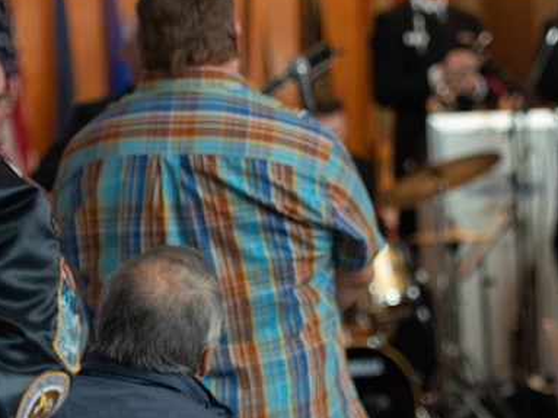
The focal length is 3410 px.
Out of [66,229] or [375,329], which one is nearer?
[66,229]

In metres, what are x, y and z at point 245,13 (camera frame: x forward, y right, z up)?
(21.33, -0.21, 1.22)

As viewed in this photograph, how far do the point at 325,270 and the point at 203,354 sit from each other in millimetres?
1117

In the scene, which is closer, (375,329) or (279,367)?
(279,367)

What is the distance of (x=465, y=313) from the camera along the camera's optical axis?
14.0 meters

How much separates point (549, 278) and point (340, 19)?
8145 millimetres

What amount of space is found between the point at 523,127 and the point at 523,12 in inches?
324

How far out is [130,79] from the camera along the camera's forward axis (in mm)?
19381

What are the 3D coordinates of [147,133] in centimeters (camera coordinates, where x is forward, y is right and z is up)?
(616, -24, 14)

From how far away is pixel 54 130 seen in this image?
67.7 feet

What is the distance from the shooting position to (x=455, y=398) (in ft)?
43.5

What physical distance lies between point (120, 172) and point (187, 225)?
0.18 meters

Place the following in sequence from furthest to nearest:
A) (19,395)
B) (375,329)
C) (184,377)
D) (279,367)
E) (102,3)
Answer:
1. (102,3)
2. (375,329)
3. (279,367)
4. (184,377)
5. (19,395)

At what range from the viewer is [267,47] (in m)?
21.7

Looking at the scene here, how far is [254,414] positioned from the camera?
20.0 feet

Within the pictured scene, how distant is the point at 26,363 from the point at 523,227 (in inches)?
398

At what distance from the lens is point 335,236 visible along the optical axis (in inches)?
246

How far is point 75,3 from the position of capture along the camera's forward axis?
2144cm

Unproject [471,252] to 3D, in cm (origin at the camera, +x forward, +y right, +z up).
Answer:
(1371, 77, -18)

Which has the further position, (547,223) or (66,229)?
(547,223)

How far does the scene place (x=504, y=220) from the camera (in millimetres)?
13771

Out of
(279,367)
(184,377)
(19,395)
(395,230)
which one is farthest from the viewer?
(395,230)

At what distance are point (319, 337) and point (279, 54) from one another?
1557cm
